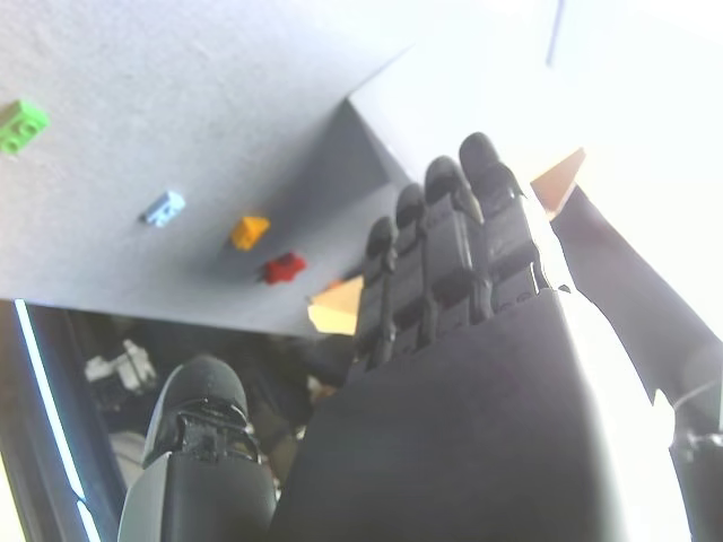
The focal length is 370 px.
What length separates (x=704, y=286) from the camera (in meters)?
0.513

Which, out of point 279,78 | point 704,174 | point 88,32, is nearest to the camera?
point 88,32

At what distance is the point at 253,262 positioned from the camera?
49.5cm

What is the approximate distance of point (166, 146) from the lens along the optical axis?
28.9 centimetres

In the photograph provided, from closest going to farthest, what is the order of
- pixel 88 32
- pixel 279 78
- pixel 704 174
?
pixel 88 32 → pixel 279 78 → pixel 704 174

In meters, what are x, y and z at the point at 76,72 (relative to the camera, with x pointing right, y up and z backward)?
(-0.184, 0.128, -0.215)

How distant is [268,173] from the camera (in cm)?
37.2

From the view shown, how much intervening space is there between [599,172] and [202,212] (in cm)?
53.2

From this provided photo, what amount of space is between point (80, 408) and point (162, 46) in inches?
22.20

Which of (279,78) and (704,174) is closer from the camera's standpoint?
(279,78)

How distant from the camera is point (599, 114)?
477 mm

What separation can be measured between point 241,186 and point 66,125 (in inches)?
5.77

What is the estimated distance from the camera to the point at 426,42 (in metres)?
0.332

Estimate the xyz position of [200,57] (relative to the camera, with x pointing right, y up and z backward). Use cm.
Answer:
(-12.5, 15.5, -24.7)

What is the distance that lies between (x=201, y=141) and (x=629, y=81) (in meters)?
0.456

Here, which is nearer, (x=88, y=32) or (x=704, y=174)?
(x=88, y=32)

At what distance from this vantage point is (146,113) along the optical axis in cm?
25.9

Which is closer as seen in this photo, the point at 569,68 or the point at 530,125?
the point at 530,125

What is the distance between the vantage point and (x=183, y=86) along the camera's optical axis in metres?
0.257

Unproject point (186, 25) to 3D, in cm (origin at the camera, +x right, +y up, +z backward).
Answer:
(-12.4, 16.3, -22.7)

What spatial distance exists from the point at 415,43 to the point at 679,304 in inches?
20.95

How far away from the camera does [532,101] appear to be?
299mm

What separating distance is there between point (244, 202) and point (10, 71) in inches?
7.99
